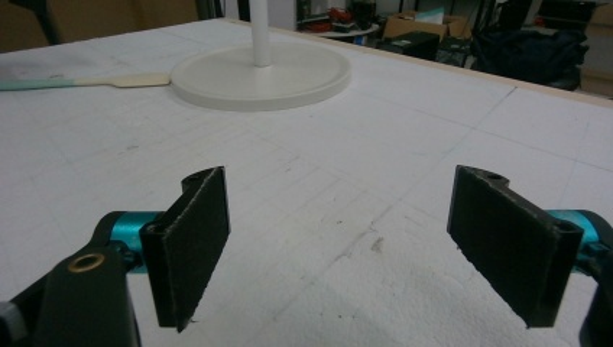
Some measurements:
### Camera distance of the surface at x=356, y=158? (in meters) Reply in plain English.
The camera sees the surface at x=356, y=158 at a depth of 0.218 m.

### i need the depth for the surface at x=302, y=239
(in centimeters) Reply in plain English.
The surface at x=302, y=239 has a depth from the camera of 15.9 cm.

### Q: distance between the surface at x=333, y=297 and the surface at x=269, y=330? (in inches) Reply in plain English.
In the real scene, the surface at x=333, y=297 and the surface at x=269, y=330 are separated by 1.1 in, point to point.

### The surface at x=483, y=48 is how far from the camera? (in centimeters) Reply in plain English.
In this image, the depth of the surface at x=483, y=48 is roughly 103.6 cm.

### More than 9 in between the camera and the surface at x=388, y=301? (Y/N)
N

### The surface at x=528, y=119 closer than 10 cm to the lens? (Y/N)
N

